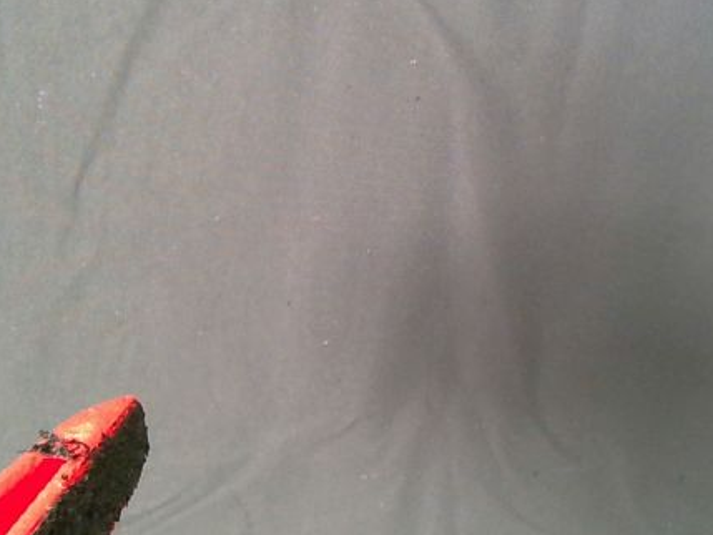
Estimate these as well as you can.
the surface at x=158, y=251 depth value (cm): 24.0
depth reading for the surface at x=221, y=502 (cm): 27.3
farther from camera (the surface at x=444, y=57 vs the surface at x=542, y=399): surface at x=542, y=399
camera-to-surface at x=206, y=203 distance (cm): 23.4
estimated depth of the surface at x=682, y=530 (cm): 26.9
